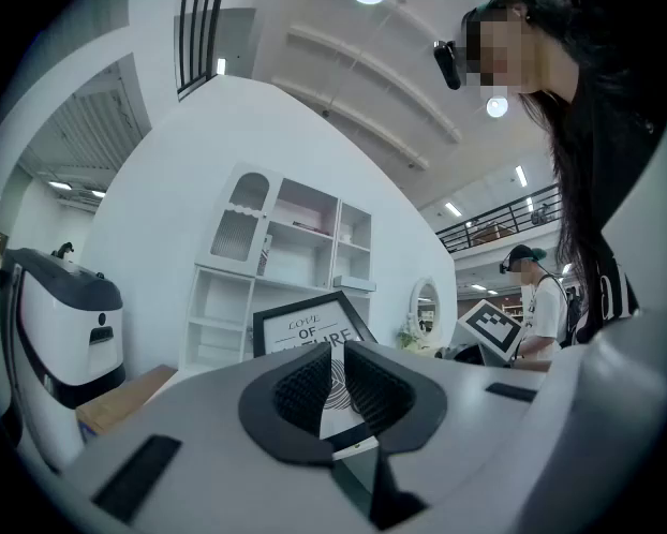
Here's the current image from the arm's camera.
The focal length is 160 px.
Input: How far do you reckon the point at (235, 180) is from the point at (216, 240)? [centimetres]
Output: My estimate is 37.1 centimetres.
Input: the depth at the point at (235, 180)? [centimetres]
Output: 77.0 centimetres, roughly.
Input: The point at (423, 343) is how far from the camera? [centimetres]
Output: Its depth is about 134.2 centimetres.
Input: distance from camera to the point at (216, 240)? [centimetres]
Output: I'd estimate 68.6 centimetres.
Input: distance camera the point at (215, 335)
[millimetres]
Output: I'd say 789 millimetres.
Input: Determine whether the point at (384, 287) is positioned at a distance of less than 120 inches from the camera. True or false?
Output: true
